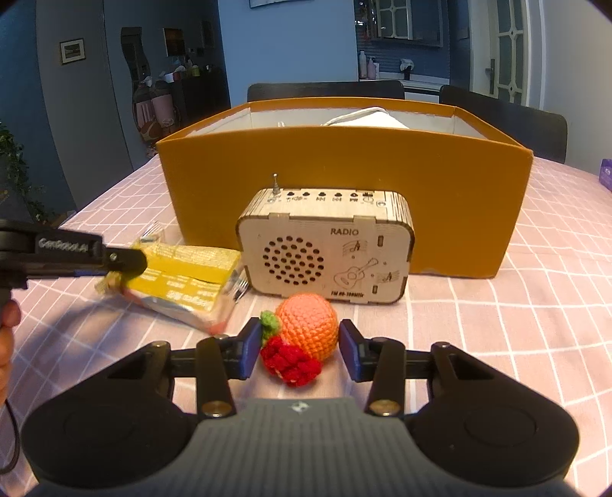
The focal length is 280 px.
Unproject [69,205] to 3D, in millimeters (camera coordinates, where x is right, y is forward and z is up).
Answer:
(-1830, 1675, 426)

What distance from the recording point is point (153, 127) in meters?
2.320

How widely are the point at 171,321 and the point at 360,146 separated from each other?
186 mm

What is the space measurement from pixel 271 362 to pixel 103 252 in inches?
4.14

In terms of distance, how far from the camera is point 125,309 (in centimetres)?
21.4

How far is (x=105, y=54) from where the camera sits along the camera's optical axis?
157.4cm

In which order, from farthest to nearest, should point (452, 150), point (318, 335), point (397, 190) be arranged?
point (397, 190) > point (452, 150) > point (318, 335)

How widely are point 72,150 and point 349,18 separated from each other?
2.213 metres

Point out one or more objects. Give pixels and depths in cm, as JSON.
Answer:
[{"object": "yellow snack packet", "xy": [183, 283], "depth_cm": 19.5}, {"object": "open orange box", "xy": [344, 183], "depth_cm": 18.8}, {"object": "crocheted orange fruit", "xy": [306, 333], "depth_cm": 13.0}, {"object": "wooden radio", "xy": [325, 251], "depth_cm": 18.0}]

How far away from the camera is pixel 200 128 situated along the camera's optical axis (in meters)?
0.256

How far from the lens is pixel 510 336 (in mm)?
163

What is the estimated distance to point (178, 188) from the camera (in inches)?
8.65

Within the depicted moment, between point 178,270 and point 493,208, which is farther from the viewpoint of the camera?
point 178,270

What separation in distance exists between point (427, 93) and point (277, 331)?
6.659 ft

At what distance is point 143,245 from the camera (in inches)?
8.53

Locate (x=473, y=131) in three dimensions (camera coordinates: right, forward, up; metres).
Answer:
(0.187, 0.251, 0.140)

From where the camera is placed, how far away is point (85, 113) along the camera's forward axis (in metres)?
1.615

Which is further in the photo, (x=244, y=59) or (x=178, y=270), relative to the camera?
(x=244, y=59)
